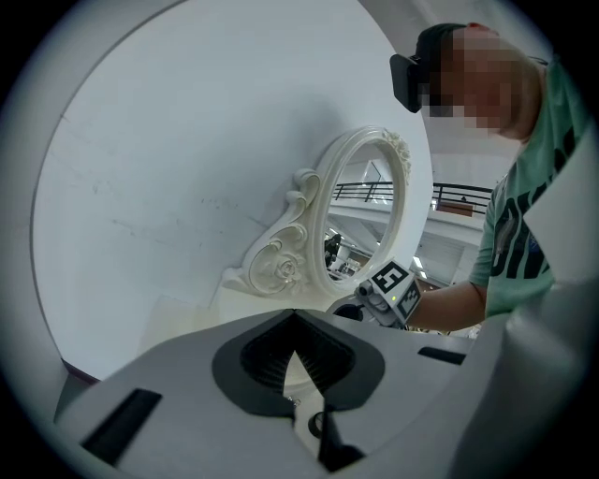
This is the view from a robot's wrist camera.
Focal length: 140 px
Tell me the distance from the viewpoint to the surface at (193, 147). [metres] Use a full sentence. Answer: The camera is separated from the surface at (193, 147) by 0.20 metres.
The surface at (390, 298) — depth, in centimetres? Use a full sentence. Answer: From the lens, the surface at (390, 298) is about 18 centimetres away.
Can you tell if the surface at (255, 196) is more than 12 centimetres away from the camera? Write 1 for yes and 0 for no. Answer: 1
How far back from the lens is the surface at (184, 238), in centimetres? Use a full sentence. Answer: From where the picture was taken, the surface at (184, 238) is about 23 centimetres away.
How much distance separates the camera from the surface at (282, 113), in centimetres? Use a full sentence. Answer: From the lens, the surface at (282, 113) is about 25 centimetres away.
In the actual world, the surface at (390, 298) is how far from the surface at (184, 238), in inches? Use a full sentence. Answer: In the real scene, the surface at (390, 298) and the surface at (184, 238) are separated by 15 inches, point to point.
